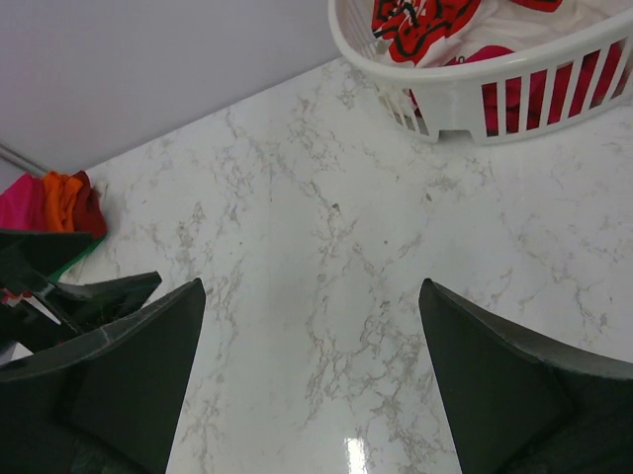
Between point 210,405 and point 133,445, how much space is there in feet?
1.515

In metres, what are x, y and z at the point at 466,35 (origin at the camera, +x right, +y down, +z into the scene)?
(0.164, -0.220, 0.414)

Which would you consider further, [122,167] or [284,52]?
[122,167]

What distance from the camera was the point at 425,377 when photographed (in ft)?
1.346

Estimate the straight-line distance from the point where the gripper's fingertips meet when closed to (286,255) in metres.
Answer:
0.413

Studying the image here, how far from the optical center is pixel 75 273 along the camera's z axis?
765 mm

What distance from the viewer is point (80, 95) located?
0.754 meters

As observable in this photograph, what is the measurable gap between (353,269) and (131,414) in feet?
1.385

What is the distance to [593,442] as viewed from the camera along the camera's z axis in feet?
0.195

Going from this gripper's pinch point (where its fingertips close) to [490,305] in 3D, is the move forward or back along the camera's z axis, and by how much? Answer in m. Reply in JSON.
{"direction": "forward", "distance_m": 0.264}

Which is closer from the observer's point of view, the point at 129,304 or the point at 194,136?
the point at 129,304

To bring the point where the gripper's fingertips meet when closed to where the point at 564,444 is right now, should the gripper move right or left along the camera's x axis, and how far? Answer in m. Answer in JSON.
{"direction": "right", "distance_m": 0.044}

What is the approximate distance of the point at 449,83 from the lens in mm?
390

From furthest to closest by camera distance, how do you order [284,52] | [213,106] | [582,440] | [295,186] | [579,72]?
[213,106] → [284,52] → [295,186] → [579,72] → [582,440]

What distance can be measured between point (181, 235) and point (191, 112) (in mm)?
287

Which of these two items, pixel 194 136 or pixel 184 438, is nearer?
pixel 184 438

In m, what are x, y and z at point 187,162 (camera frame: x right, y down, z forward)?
(-0.253, -0.150, 0.766)

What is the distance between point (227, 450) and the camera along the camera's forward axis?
18.60 inches

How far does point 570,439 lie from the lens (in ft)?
0.207

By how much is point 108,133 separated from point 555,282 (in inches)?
34.70

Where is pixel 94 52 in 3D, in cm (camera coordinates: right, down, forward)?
(-38.9, -32.7, 67.5)

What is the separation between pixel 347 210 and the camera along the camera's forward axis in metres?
0.547

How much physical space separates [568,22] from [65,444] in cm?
56.1

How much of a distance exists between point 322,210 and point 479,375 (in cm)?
47.5

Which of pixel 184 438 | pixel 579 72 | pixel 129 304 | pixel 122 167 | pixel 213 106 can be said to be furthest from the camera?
pixel 122 167

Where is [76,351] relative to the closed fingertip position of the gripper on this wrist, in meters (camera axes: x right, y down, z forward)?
(-0.050, 0.004, -0.065)

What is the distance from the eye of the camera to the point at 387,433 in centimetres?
40.4
